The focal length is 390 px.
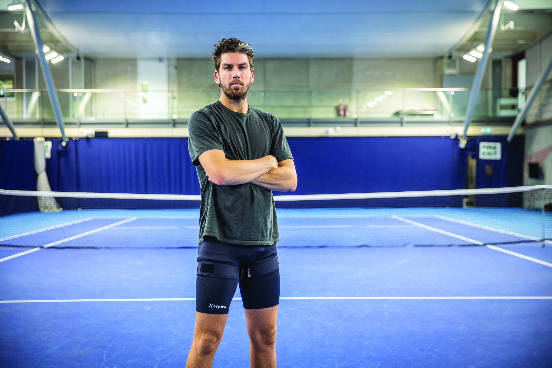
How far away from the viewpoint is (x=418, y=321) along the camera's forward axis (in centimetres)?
347

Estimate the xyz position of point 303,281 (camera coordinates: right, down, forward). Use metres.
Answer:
(0.33, 1.20, 4.81)

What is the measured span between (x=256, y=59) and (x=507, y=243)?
12.8m

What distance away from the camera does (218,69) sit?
1.72m

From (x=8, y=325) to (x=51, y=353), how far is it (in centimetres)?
84

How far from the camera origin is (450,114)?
47.0ft

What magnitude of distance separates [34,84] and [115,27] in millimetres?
5975

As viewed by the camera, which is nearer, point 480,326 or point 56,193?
point 480,326

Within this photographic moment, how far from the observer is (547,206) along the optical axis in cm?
1285

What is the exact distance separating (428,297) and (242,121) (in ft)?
11.1

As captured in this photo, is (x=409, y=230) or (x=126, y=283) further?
(x=409, y=230)

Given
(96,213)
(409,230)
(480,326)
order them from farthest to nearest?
1. (96,213)
2. (409,230)
3. (480,326)

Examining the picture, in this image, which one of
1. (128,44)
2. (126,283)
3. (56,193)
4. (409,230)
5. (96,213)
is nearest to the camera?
(126,283)

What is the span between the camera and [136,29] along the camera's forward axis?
14375 mm

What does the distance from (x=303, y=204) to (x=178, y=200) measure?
15.2 ft

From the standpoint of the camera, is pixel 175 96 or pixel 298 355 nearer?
pixel 298 355

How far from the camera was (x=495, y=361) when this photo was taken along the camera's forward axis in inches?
107

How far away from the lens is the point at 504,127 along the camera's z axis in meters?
14.5

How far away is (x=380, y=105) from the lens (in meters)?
14.5

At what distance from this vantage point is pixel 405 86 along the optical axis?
17500 mm

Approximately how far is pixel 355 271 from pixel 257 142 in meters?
3.94

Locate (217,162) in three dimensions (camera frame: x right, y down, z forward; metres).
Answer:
(-0.24, -0.09, 1.58)

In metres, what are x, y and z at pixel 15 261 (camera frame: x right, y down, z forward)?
(-3.89, 1.15, 5.80)
